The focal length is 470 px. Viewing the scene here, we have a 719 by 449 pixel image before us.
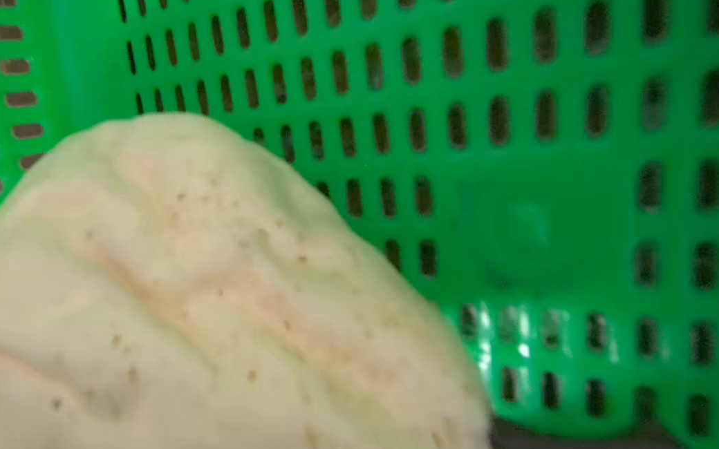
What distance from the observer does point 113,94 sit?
0.107 metres

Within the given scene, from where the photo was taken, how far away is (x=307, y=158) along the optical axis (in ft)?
0.315

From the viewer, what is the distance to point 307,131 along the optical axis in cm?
9.4

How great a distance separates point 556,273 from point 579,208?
1.1 centimetres

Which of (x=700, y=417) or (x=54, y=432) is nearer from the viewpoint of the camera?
(x=54, y=432)

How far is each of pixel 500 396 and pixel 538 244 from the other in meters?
0.029

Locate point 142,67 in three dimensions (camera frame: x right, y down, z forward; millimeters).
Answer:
(-52, -35, 102)

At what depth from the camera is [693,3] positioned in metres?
0.075

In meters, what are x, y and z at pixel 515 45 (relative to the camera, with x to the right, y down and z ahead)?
(0.023, -0.027, 0.081)

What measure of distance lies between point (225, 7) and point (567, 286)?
8.0cm

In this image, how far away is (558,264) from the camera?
88 mm

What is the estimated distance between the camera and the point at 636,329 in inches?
3.48

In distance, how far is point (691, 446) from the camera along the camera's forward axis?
0.090 metres

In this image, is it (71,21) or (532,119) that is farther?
(71,21)

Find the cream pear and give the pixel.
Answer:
(196, 348)

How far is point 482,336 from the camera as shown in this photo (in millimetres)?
95

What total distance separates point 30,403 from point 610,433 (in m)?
0.095
